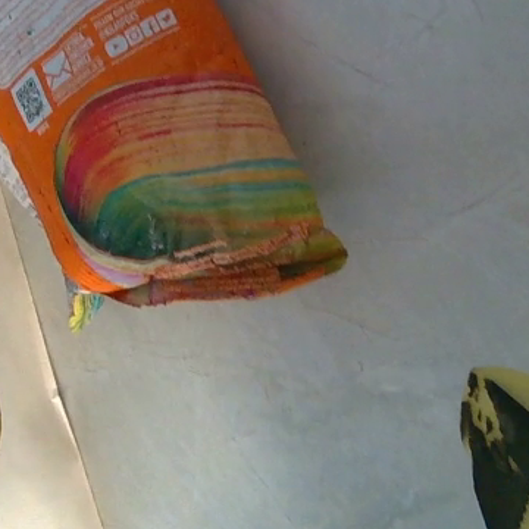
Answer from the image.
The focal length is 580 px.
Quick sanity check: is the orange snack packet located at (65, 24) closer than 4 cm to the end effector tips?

No.

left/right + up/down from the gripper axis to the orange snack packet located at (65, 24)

Left by 3.6 cm, up by 4.8 cm.

